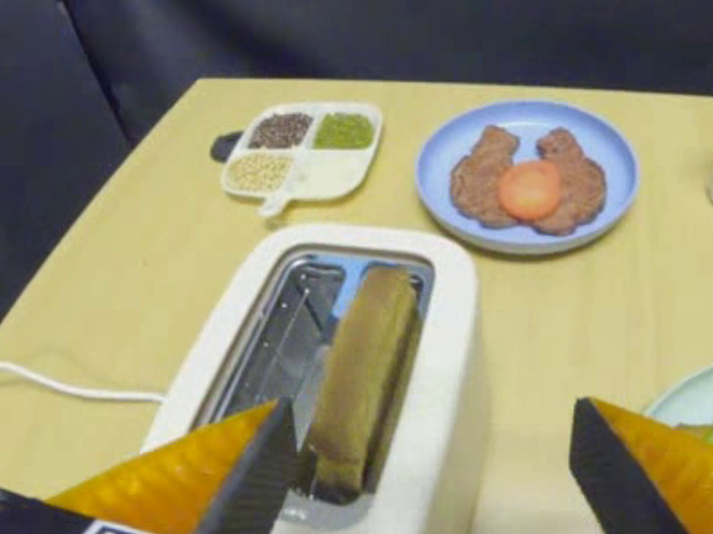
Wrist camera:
the toaster at pixel (336, 420) range from camera - 19 cm
depth of the tabletop at pixel (640, 297) - 41 cm
the spot at (4, 293) depth - 77 cm
the blue plate at pixel (529, 238) or the spot at (249, 65) farther away - The spot at (249, 65)
nearer the camera, the spot at (125, 154) or the spot at (252, 358) - The spot at (252, 358)
nearest pick (the spot at (504, 267), the spot at (367, 329)) - The spot at (367, 329)
